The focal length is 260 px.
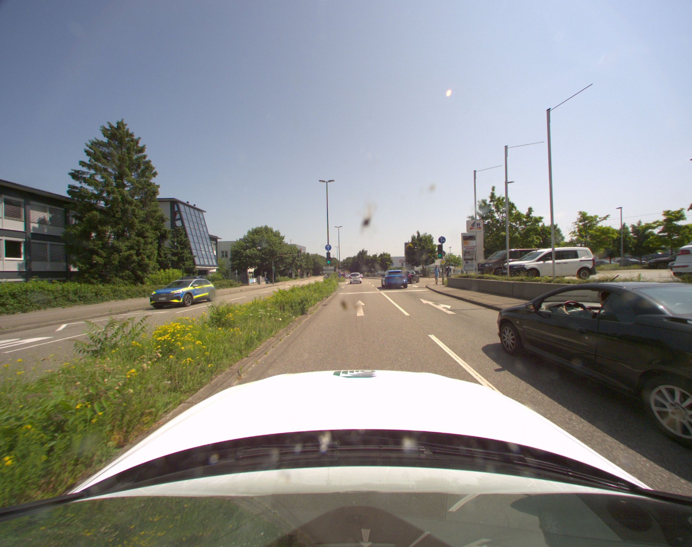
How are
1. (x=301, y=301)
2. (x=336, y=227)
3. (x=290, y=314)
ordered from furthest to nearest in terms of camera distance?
(x=336, y=227) > (x=301, y=301) > (x=290, y=314)

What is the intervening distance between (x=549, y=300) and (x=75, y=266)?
34787mm

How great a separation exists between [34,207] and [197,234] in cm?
1922

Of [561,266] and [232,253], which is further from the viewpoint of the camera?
[232,253]

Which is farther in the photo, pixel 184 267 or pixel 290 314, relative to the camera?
pixel 184 267

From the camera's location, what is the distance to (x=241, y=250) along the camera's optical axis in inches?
2682

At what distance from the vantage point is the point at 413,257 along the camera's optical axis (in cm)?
4767

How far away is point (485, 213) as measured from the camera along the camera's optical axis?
27794 millimetres

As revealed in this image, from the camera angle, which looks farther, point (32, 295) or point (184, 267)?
point (184, 267)

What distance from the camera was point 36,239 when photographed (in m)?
24.3

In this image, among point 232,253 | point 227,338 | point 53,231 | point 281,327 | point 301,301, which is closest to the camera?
point 227,338

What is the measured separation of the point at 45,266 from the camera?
982 inches

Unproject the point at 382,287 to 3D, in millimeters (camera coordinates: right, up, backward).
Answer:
(2858, -1404, -23662)

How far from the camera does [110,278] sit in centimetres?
2388

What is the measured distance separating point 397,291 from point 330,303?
703cm

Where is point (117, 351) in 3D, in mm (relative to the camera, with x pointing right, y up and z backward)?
(-3602, -1209, -4003)

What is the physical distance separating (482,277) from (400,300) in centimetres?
616

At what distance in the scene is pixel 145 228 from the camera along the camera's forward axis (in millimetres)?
26587

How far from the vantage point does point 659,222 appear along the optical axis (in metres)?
29.1

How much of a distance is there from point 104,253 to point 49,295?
12.1 m

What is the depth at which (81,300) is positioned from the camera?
15879mm

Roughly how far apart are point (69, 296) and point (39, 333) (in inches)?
355

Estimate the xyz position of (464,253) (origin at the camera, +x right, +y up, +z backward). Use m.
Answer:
(8.74, 1.38, -19.93)
